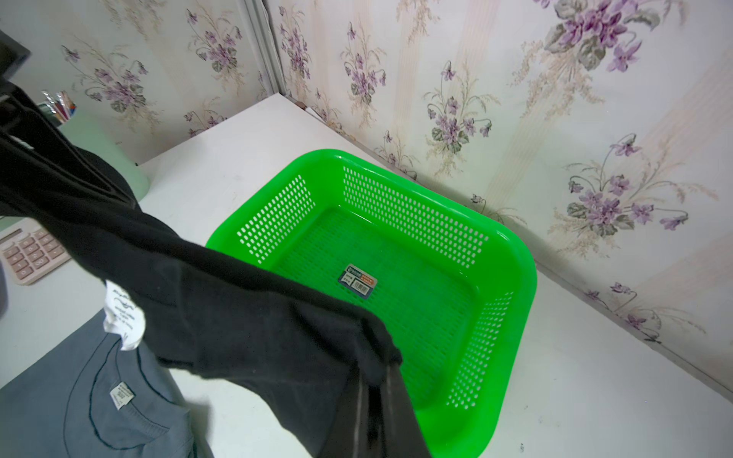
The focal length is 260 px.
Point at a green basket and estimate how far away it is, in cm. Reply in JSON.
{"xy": [337, 213], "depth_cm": 46.7}
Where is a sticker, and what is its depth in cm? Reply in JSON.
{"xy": [360, 282], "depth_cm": 39.5}
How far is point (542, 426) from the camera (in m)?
0.30
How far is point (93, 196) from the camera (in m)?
0.15
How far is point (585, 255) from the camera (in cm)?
37.8
